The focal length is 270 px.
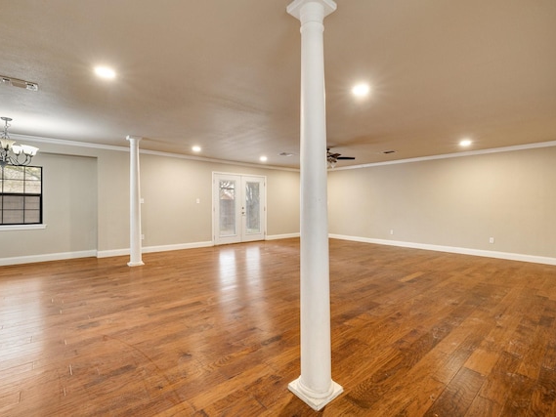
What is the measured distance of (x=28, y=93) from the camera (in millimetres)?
3118

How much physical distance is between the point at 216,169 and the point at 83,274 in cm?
428

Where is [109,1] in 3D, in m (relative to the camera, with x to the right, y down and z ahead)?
(-1.04, -1.29, 1.70)

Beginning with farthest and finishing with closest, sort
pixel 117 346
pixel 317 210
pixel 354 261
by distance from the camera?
pixel 354 261, pixel 117 346, pixel 317 210

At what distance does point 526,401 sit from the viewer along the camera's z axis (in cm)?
174

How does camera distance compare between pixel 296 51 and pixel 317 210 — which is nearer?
pixel 317 210

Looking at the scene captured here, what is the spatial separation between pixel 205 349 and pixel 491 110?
4521mm

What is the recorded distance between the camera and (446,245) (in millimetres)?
7039

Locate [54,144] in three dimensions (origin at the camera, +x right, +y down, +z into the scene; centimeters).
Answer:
(-456, -131, 557)

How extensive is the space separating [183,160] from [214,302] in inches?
194

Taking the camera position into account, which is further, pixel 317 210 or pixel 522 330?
pixel 522 330

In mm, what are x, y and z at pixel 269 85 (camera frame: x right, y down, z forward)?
(-95, -1319, 2939)

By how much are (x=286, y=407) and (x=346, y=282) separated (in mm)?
2845

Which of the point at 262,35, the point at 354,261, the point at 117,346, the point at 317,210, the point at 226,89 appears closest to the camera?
the point at 317,210

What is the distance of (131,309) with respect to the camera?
3279mm

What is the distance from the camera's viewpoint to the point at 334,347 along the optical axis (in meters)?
2.41

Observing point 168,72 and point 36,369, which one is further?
point 168,72

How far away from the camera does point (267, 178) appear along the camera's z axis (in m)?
9.15

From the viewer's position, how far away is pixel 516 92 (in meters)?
3.10

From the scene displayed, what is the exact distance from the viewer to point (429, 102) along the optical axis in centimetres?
342

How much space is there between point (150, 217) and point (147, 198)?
1.54ft

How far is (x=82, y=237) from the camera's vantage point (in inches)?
243

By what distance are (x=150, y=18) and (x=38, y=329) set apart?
308 centimetres
